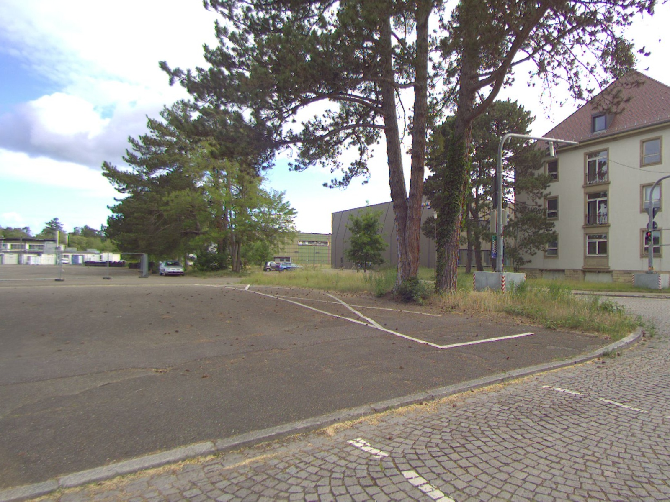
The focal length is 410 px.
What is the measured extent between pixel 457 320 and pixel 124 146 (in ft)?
149

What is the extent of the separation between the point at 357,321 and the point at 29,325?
6117 millimetres

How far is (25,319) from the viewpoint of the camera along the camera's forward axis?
834cm

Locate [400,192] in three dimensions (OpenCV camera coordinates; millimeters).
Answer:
(2297, -1946, 14121)

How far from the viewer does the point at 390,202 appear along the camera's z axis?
1441 cm

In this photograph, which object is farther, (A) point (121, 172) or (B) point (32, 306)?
(A) point (121, 172)

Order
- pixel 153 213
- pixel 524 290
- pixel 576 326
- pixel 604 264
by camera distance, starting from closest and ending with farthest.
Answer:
pixel 576 326 → pixel 524 290 → pixel 604 264 → pixel 153 213

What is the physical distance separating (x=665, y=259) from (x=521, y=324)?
98.8ft

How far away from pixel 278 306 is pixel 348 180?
9.98 metres

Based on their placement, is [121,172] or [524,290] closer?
[524,290]

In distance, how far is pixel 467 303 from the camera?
11.4 meters

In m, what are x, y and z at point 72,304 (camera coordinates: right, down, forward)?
(-6.24, 1.24, 10.28)

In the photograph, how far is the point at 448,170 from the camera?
13.7 meters

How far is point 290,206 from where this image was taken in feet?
134

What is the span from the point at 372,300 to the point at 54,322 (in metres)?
7.89

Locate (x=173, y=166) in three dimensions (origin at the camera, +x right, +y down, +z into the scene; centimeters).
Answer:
(-1680, -846, 4447)

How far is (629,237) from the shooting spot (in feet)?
105

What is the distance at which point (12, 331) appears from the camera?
7343mm

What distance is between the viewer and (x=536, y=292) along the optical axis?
12.6 metres

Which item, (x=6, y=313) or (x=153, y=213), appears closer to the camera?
(x=6, y=313)

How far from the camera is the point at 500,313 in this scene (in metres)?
9.92

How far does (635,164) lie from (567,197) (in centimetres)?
604

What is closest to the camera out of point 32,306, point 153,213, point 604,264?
point 32,306
